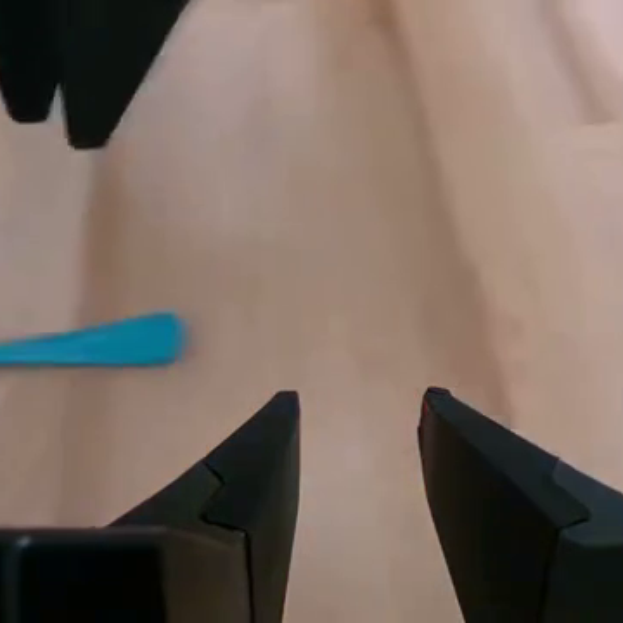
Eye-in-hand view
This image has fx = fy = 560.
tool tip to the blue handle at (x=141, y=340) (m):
0.10
